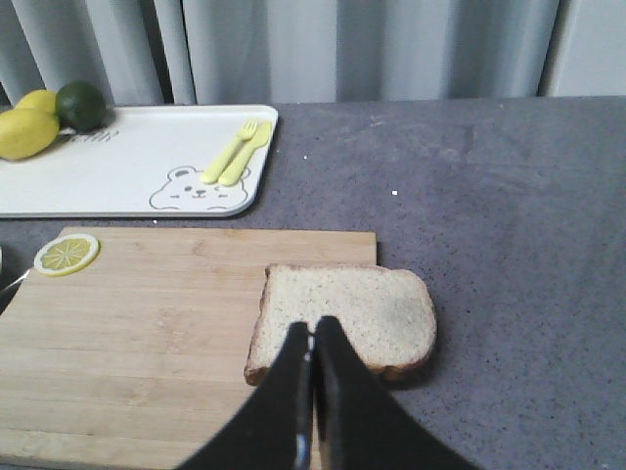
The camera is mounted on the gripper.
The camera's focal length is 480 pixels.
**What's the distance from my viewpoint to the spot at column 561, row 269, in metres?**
From where the picture was taken, the spot at column 561, row 269 is about 0.437 m away.

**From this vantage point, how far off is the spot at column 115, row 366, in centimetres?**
In camera coordinates, the spot at column 115, row 366 has a depth of 36.7 cm.

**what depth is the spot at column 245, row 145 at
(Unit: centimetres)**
The distance from the camera to the spot at column 245, row 145 is 63.6 cm.

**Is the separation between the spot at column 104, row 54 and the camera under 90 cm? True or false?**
True.

